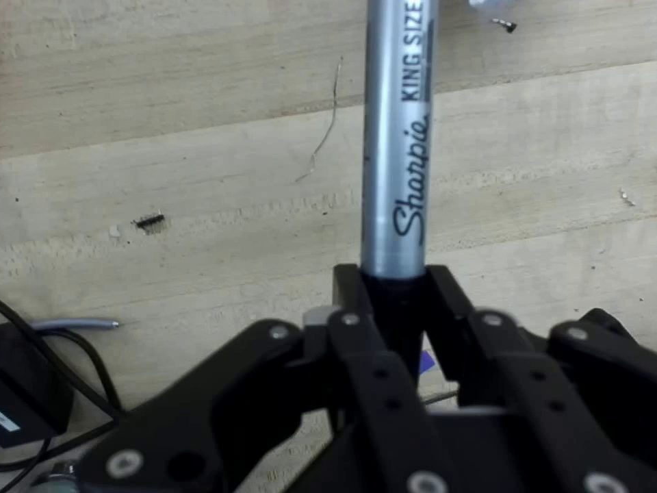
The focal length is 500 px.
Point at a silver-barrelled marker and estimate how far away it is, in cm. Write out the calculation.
Position in the image: (401, 21)
Endpoints: (364, 138), (430, 140)
Apparent size = sqrt((430 - 364)^2 + (140 - 138)^2) = 66 px
Actual size: about 2.0 cm
Distance from the camera = focal length * actual size / apparent size = 500 * 2.0 / 66 = 15.2 cm
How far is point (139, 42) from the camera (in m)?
0.250
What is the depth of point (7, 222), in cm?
27.2
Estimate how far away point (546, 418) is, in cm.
8.5
